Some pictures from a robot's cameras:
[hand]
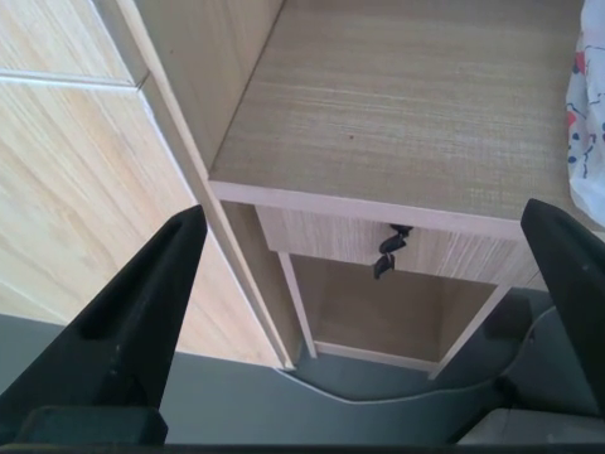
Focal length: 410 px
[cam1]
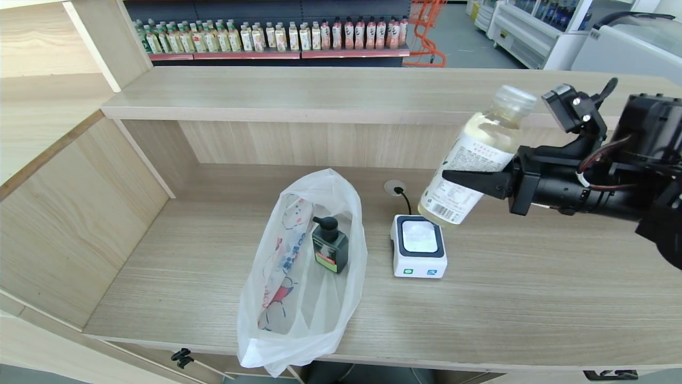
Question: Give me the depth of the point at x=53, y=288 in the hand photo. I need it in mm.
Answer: 611

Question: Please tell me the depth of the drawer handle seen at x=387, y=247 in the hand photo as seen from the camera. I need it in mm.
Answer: 336

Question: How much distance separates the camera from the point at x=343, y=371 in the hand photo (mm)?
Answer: 836

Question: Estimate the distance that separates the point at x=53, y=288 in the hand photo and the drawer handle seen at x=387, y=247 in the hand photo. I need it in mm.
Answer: 517

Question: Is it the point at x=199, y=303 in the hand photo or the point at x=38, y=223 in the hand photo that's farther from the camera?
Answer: point at x=199, y=303 in the hand photo

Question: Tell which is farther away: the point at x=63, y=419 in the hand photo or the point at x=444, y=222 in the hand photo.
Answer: point at x=444, y=222 in the hand photo

